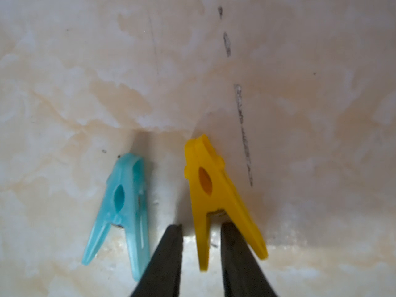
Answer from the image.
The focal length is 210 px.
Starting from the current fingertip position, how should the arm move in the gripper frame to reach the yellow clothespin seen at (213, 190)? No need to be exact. Right: 0 inches, up: 1 inch, back: 0 inches
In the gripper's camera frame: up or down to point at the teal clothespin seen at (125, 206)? Up
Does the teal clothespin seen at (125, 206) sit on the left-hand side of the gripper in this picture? Yes
